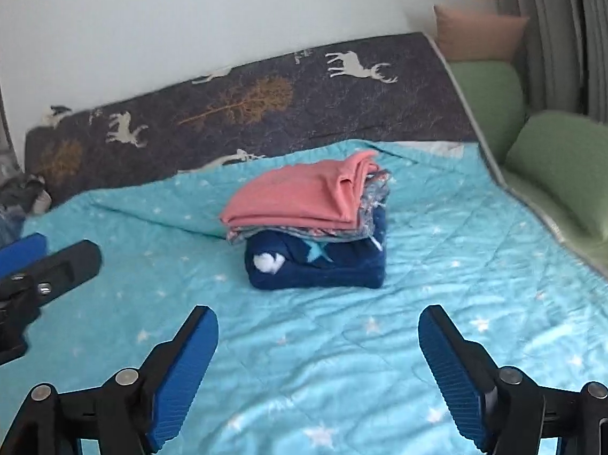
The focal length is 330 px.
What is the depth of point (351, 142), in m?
0.953
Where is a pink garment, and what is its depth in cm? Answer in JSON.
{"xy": [306, 196], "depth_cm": 45.2}
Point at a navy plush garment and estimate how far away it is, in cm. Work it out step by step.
Pixel: (357, 263)
Endpoints: (245, 249), (385, 247)
Apparent size = √((385 − 245)² + (249 − 247)²) = 140 px
Real size ≈ 19.0 cm
Depth = focal length × real size / apparent size = 330 × 19.0 / 140 = 44.8 cm
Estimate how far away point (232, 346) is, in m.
0.362
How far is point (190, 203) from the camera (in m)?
0.867
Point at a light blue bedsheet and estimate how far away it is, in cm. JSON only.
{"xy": [318, 430], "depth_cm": 25.0}
